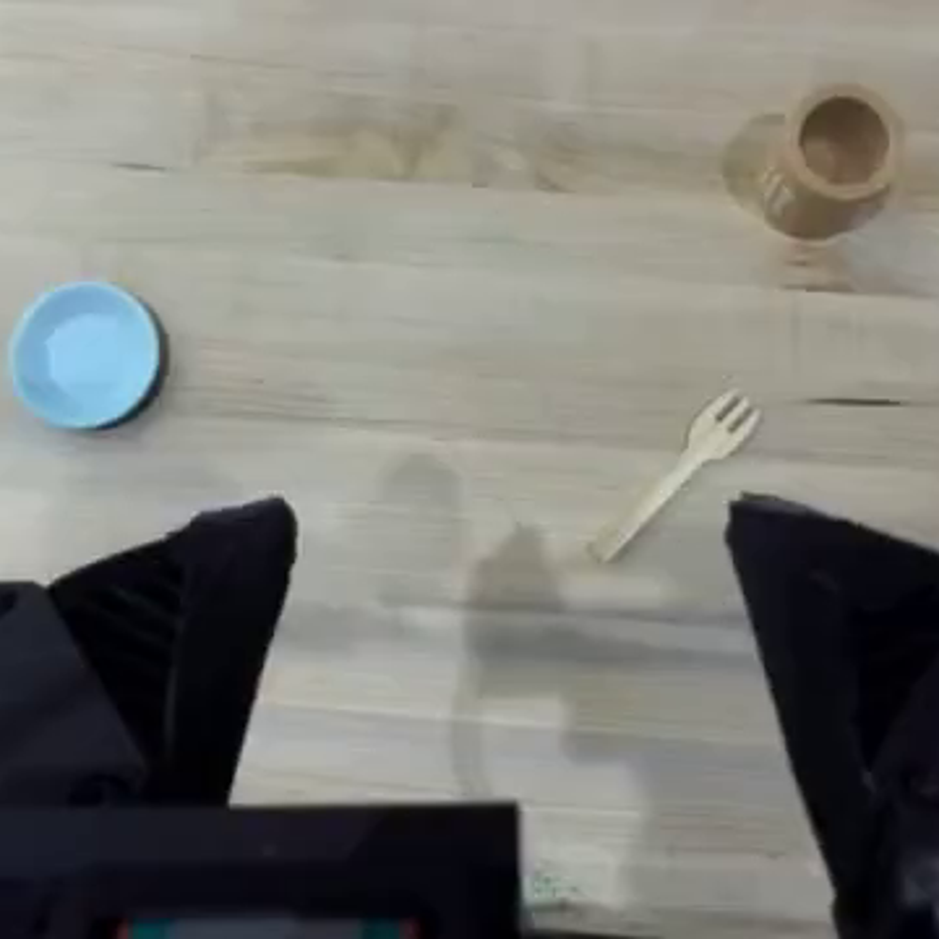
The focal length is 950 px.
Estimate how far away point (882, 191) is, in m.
0.457
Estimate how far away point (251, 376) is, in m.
0.509
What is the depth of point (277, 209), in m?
0.519
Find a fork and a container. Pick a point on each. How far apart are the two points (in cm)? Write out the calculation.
Fork: at (674, 481), depth ≈ 49.3 cm
Container: at (822, 160), depth ≈ 48.8 cm
Offset in the image plane ≈ 18.1 cm
Depth offset = 49.3 - 48.8 = 0.5 cm
Straight-line distance = sqrt(offset in the image plane^2 + depth offset^2) = sqrt(18.1^2 + 0.5^2) = 18.1 cm
